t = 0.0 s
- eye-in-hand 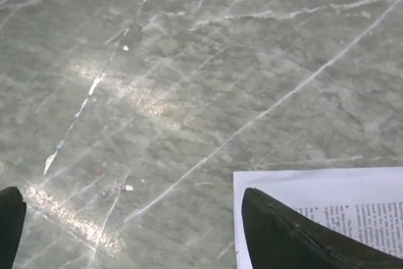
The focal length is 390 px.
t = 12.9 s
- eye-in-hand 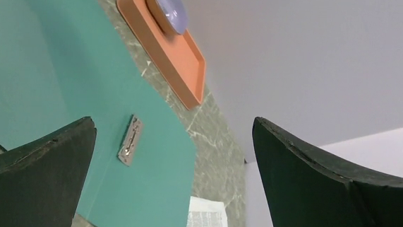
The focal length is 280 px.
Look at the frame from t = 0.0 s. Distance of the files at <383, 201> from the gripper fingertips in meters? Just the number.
0.282
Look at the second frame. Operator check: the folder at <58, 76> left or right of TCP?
left
